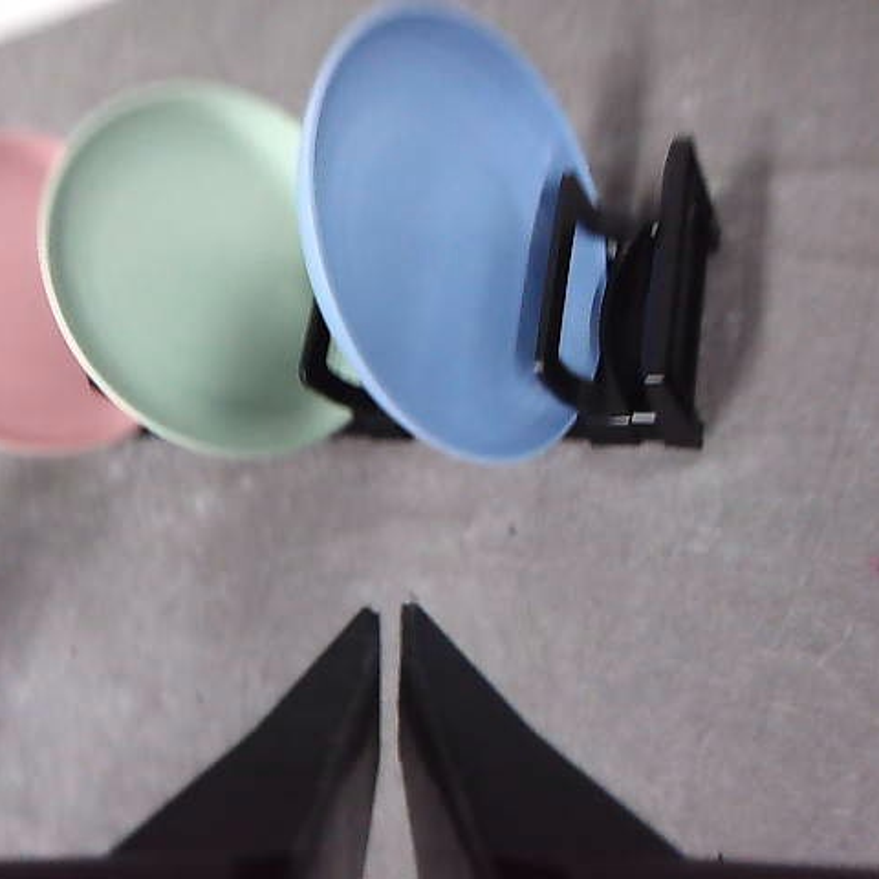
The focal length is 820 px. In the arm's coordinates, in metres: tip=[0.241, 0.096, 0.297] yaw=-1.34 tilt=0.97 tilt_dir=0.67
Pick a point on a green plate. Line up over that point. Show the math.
Green plate: pixel (174, 273)
Going straight down, the gripper lands at: (745, 781)
Offset right in the picture ~ -0.207 m
Offset up in the picture ~ 0.239 m
Picture right, in the arm's axes = (cos(yaw), sin(yaw)) = (cos(-1.34), sin(-1.34)) = (0.229, -0.973)
Picture up, in the arm's axes = (-sin(yaw), cos(yaw)) = (0.973, 0.229)
Move = offset right * picture right + offset up * picture up = -0.207 * (0.229, -0.973) + 0.239 * (0.973, 0.229) = (0.185, 0.256) m
Target = tip + move = (0.241, 0.096) + (0.185, 0.256) = (0.426, 0.352) m
Length of the move = sqrt(0.185**2 + 0.256**2) = 0.316 m
Lined up to begin with (within 0.02 m)? 0.316 >= 0.02, so no
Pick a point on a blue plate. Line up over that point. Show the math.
Blue plate: pixel (438, 141)
Going straight down, the gripper lands at: (745, 781)
Offset right in the picture ~ -0.058 m
Offset up in the picture ~ 0.258 m
Picture right, in the arm's axes = (cos(yaw), sin(yaw)) = (cos(-1.34), sin(-1.34)) = (0.229, -0.973)
Picture up, in the arm's axes = (-sin(yaw), cos(yaw)) = (0.973, 0.229)
Move = offset right * picture right + offset up * picture up = -0.058 * (0.229, -0.973) + 0.258 * (0.973, 0.229) = (0.238, 0.116) m
Target = tip + move = (0.241, 0.096) + (0.238, 0.116) = (0.479, 0.212) m
Length of the move = sqrt(0.238**2 + 0.116**2) = 0.265 m
Lined up to begin with (within 0.02 m)? 0.265 >= 0.02, so no
